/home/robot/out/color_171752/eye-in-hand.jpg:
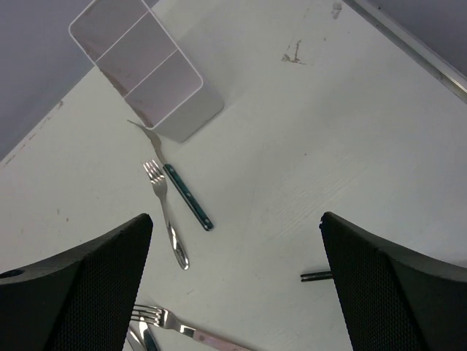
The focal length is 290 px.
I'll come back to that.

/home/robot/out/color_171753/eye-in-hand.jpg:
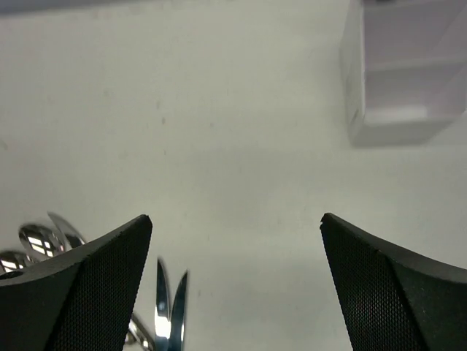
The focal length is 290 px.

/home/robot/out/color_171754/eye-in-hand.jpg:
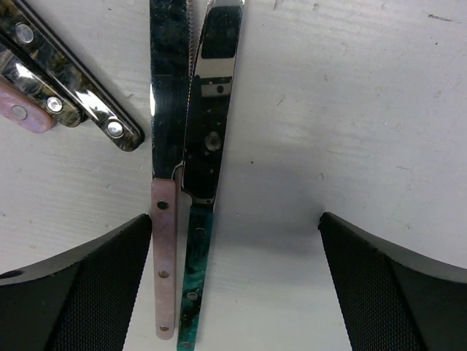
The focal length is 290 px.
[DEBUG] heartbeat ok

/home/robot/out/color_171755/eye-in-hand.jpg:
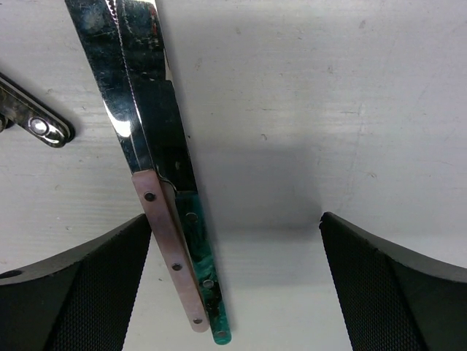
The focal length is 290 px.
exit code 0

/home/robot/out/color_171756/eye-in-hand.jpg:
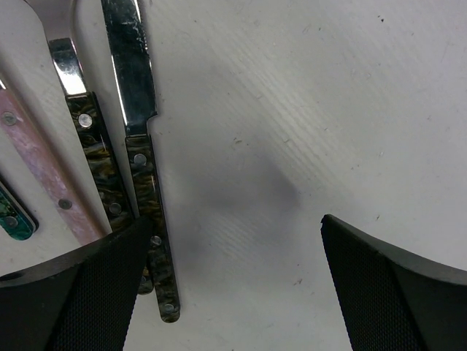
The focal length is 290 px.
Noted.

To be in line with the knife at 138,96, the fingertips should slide 5 centimetres to the left.
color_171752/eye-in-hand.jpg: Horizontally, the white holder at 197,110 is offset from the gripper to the left.
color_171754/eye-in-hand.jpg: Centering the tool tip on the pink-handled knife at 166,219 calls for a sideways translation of 3 centimetres to the left.
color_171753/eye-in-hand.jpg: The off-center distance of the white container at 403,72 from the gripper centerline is 16 centimetres to the right.
